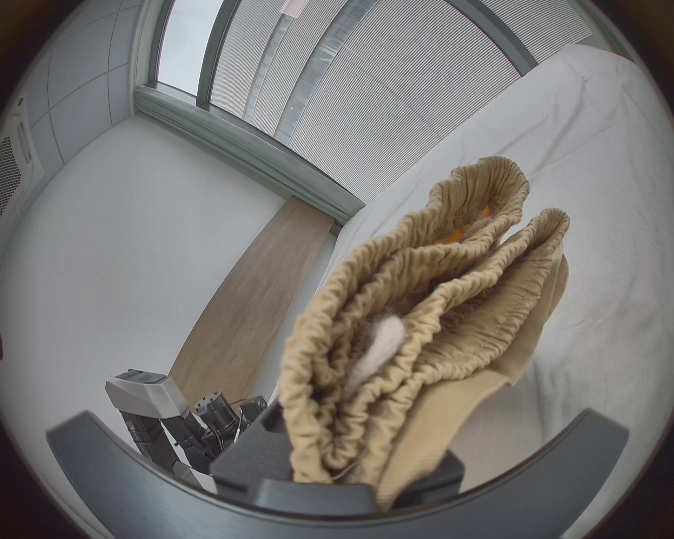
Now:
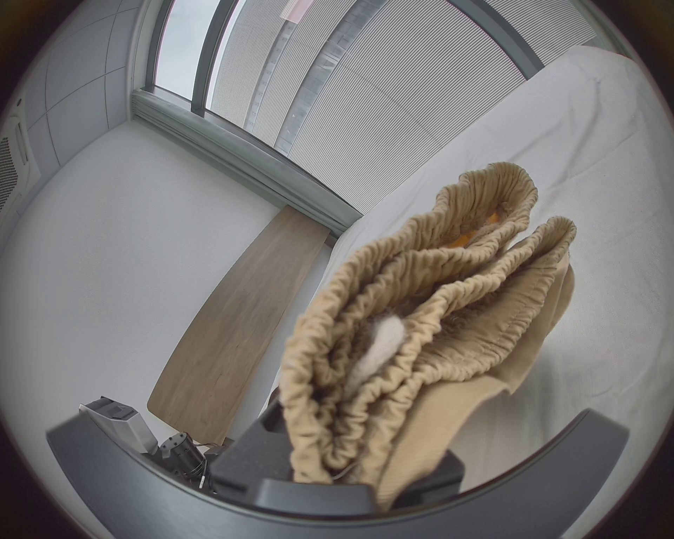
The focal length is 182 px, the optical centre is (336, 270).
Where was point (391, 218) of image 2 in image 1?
[393, 204]
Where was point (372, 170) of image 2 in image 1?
[375, 161]
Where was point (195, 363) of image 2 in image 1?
[210, 346]
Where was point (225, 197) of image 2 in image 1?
[233, 188]
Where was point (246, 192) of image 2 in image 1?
[252, 183]
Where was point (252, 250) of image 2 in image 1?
[262, 238]
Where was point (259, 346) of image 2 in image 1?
[272, 327]
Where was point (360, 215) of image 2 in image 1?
[363, 205]
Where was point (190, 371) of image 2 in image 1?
[206, 354]
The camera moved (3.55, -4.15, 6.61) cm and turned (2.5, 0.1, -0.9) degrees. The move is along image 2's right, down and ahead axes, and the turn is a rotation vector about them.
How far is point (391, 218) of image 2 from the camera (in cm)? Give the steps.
In image 1: (393, 204)
Lens distortion: small
With the camera's turn undone = (393, 204) rotated by (-2.5, -0.1, 0.9) degrees = (393, 214)
Parallax in y = 214 - 218 = -4 px, too small to triangulate
Estimated depth: about 73.7 cm
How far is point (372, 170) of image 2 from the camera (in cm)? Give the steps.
In image 1: (375, 161)
Lens distortion: too large to triangulate
Estimated depth: about 101.6 cm
